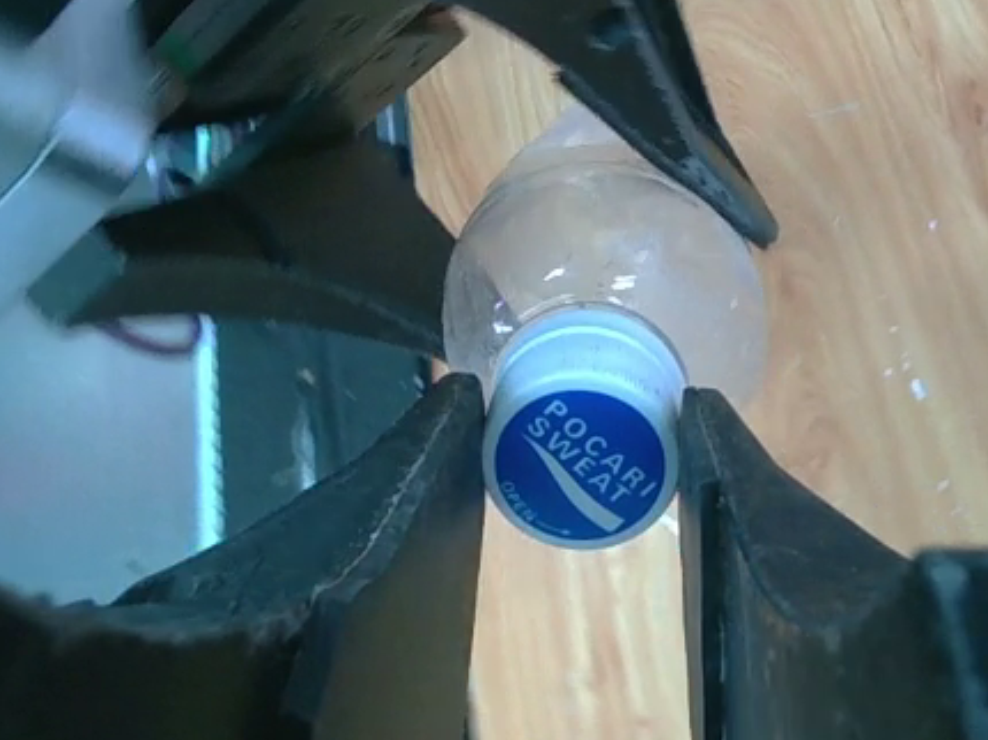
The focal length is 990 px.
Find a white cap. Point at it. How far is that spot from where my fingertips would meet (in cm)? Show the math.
Where the fingertips would meet: pixel (584, 401), depth ≈ 14.9 cm
White cap: pixel (589, 380), depth ≈ 13.7 cm
Ahead = object depth - fingertip depth = 13.7 - 14.9 = -1.2 cm
Right of the fingertips ≈ 0.1 cm
Down from the fingertips ≈ -0.4 cm
Straight-line distance = sqrt(ahead^2 + right^2 + down^2) = sqrt((-1.2)^2 + 0.1^2 + (-0.4)^2) = 1.3 cm
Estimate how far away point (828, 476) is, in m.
0.392
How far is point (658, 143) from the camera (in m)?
0.190
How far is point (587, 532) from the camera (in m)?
0.142
